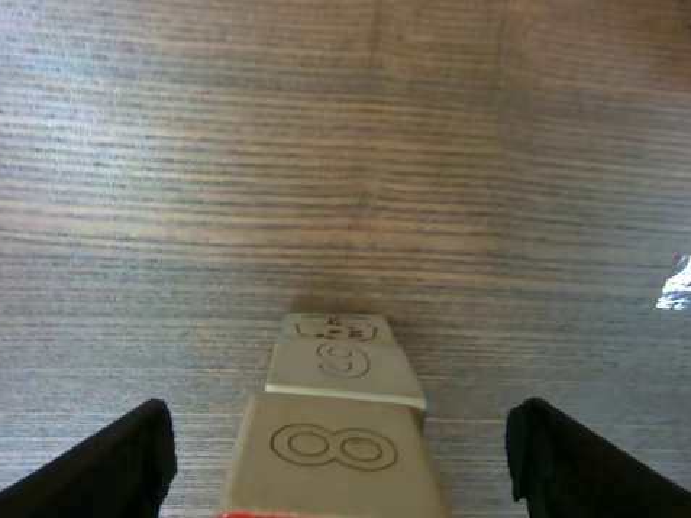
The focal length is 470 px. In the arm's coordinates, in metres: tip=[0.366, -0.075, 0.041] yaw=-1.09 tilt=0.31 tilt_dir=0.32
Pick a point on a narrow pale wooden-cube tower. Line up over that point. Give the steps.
Narrow pale wooden-cube tower: at (329, 455)
Where the gripper would land: (336, 342)
Gap right in the picture: about -0.004 m
Gap up in the picture: about 0.010 m (measured parallel to the ground, though from here the point appears below the landing spot)
Picture right, in the arm's axes = (cos(yaw), sin(yaw)) = (cos(-1.09), sin(-1.09)) = (0.462, -0.887)
Picture up, in the arm's axes = (-sin(yaw), cos(yaw)) = (0.887, 0.462)
Move = gap right * picture right + gap up * picture up = -0.004 * (0.462, -0.887) + 0.010 * (0.887, 0.462) = (0.007, 0.008) m
Goal = tip + move = (0.366, -0.075) + (0.007, 0.008) = (0.373, -0.067) m
Distance to move = sqrt(0.007^2 + 0.008^2) = 0.011 m
Lined up before the move (within 0.02 m)? 0.011 < 0.02, so yes
